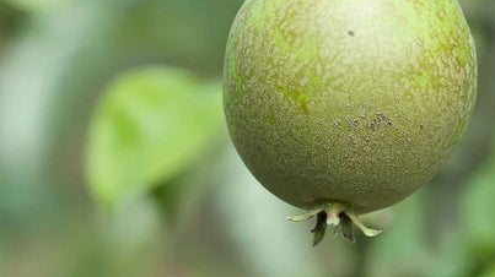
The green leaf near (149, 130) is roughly 3.8 cm across.
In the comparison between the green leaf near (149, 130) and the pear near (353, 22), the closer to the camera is the pear.
